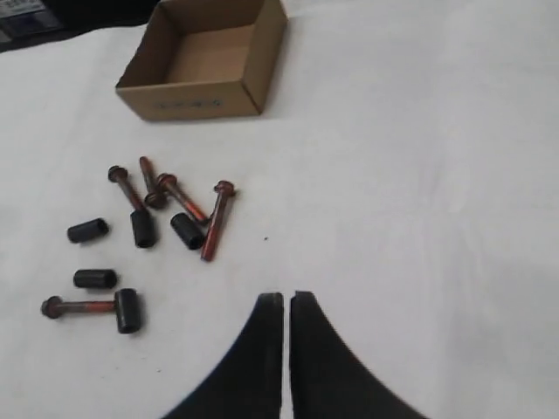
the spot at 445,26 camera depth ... 0.410 m
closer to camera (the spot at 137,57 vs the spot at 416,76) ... the spot at 416,76
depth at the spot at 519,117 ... 0.333 m
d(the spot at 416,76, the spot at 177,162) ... 0.243 m
